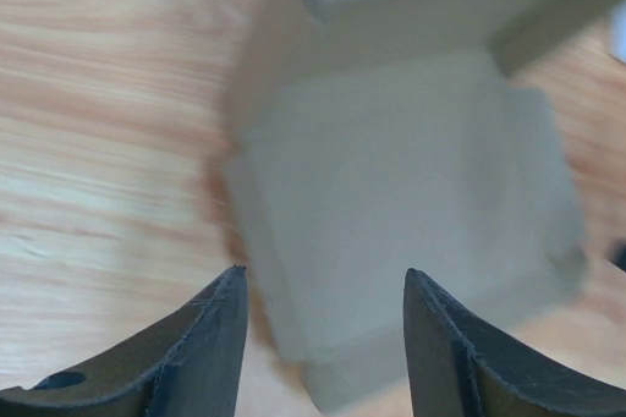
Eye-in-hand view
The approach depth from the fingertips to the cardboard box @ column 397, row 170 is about 15.1 centimeters.
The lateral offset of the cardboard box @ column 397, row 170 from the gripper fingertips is 4.4 centimeters right.
